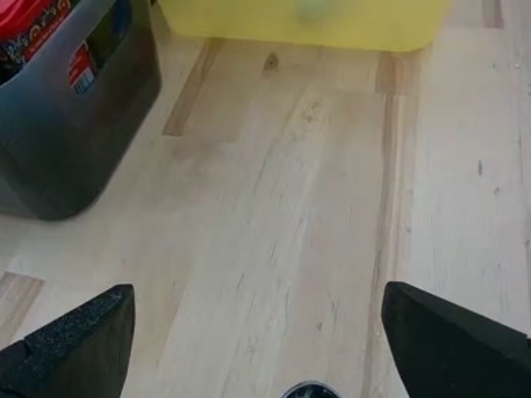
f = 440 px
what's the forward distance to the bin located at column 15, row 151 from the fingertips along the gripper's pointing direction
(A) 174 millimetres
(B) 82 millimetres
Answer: (B) 82 millimetres
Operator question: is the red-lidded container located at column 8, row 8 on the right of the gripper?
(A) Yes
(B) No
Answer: (B) No
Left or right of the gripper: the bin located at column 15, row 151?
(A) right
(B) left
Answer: (B) left
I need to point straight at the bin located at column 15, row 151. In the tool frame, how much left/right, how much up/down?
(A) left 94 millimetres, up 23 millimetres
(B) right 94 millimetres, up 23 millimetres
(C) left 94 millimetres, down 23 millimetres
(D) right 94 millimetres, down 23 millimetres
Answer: (A) left 94 millimetres, up 23 millimetres
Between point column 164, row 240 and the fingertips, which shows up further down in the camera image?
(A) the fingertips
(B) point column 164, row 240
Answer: (A) the fingertips
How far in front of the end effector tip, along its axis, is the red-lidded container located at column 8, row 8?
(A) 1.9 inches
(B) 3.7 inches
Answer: (B) 3.7 inches
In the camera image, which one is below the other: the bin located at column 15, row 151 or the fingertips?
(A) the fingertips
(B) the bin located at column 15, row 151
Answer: (A) the fingertips
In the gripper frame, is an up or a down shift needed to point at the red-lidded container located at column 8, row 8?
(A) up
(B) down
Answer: (A) up
